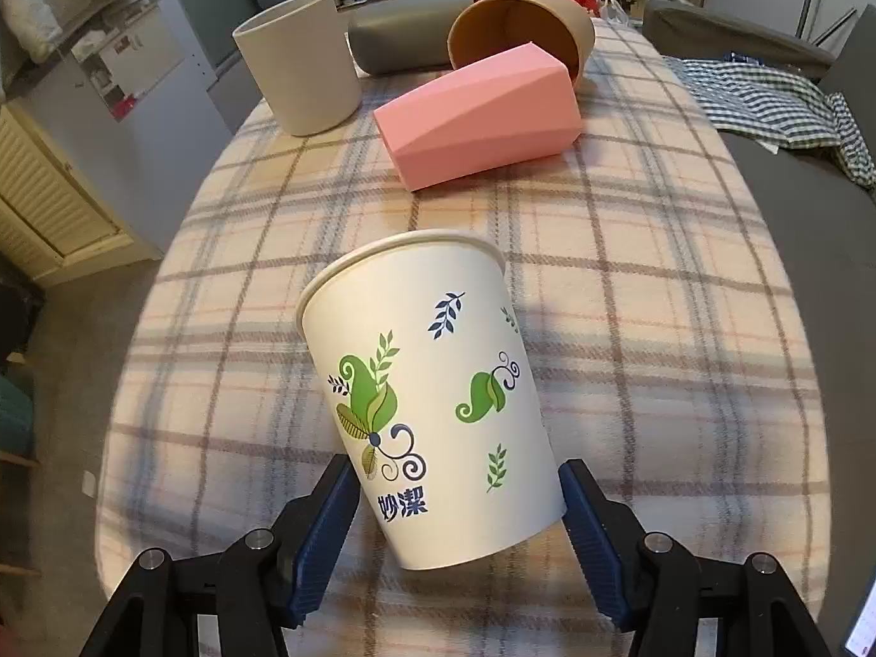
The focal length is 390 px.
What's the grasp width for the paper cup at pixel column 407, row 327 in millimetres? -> Roughly 54 mm
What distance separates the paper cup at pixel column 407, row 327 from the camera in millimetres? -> Roughly 93 mm
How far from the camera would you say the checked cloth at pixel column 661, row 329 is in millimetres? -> Roughly 155 mm
